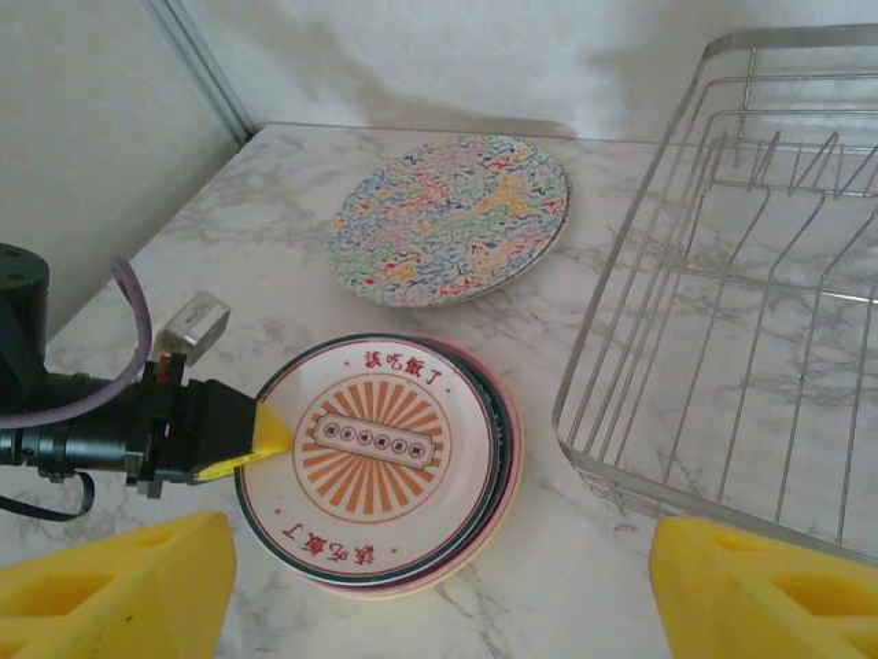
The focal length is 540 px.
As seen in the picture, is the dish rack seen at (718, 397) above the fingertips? yes
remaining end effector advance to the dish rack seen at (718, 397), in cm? approximately 25.8 centimetres
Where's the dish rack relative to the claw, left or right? right
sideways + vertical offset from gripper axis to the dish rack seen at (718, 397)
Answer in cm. right 19.3 centimetres, down 12.6 centimetres
